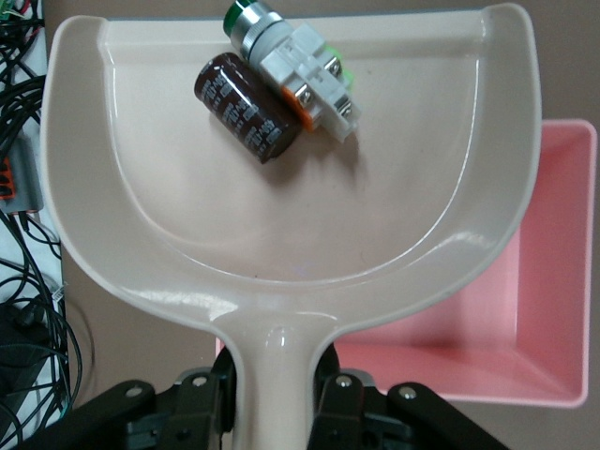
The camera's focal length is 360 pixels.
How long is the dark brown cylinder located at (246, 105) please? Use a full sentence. Based on the photo, the length of the dark brown cylinder located at (246, 105) is estimated at 6.0 cm.
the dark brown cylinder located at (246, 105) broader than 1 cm yes
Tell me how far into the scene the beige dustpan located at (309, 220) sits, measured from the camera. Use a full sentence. The beige dustpan located at (309, 220) lies at roughly 19.9 cm from the camera.
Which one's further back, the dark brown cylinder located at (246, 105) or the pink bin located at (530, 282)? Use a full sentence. From the camera's viewpoint, the farther of the dark brown cylinder located at (246, 105) and the pink bin located at (530, 282) is the pink bin.
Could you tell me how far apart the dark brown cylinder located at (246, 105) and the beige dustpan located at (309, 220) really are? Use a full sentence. In the real scene, the dark brown cylinder located at (246, 105) and the beige dustpan located at (309, 220) are separated by 6.9 cm, point to point.
